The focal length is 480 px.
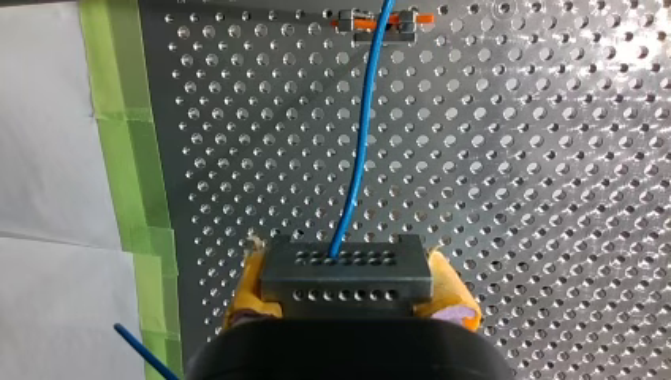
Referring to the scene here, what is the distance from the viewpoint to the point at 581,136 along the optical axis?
33.9cm

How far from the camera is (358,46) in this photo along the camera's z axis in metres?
0.342

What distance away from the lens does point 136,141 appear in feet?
1.290

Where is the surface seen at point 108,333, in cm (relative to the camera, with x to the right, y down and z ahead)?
(-22.4, 12.7, 46.8)

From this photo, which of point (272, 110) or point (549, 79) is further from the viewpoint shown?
point (272, 110)

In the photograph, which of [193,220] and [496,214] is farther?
[193,220]

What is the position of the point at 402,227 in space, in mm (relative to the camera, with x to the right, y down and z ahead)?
(52, 19, 382)

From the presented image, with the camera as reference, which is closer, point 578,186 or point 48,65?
point 578,186

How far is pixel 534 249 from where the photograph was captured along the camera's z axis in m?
0.372

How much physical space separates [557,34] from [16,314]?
547 mm

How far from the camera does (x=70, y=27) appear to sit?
1.216ft

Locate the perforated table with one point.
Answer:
(513, 197)

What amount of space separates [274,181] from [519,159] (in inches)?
7.43

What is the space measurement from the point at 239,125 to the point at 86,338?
0.279m

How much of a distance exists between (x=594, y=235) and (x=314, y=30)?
10.15 inches

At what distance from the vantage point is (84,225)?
428 mm

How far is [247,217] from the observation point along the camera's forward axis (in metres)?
0.400

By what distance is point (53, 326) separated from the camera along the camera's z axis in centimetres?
47.9
